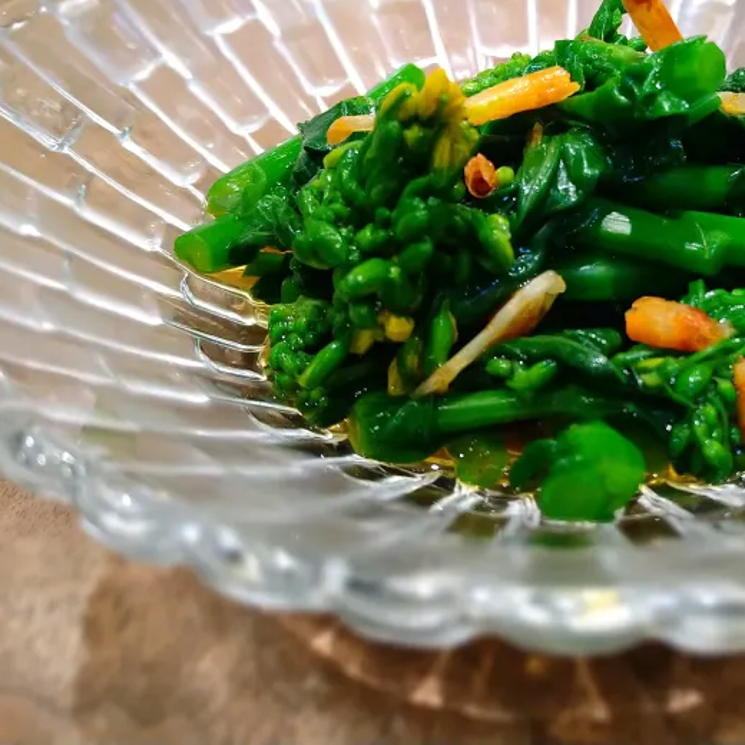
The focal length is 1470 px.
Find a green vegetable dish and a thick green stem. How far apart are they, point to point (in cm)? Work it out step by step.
Green vegetable dish: pixel (582, 264), depth ≈ 16.7 cm
Thick green stem: pixel (460, 419), depth ≈ 15.9 cm
Difference in the image plane ≈ 2.1 cm
Depth difference = 16.7 - 15.9 = 0.8 cm
Straight-line distance = √(difference in the image plane² + depth difference²) = √(2.1² + 0.8²) = 2.2 cm
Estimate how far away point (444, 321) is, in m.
0.159
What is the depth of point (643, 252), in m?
0.167
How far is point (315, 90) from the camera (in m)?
0.212
